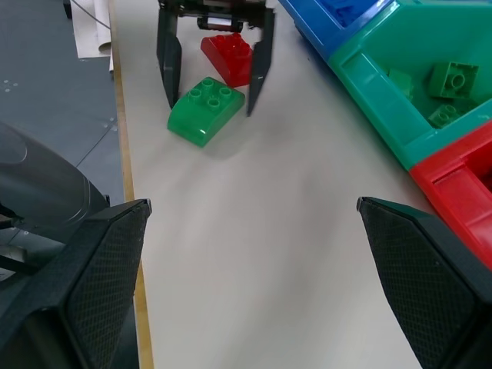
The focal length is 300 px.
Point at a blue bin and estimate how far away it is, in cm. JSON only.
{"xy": [327, 22], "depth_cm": 25.8}
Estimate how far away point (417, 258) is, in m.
0.071
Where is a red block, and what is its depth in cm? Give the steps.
Pixel: (229, 54)
Endpoints: (216, 68), (248, 45)
Apparent span = √((248 - 216)² + (68 - 45)²) = 39 px
Actual span ≈ 3.4 cm
Distance from the camera = focal length · actual span / apparent span = 300 · 3.4 / 39 = 26.2 cm
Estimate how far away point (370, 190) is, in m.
0.222
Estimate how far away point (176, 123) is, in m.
0.214
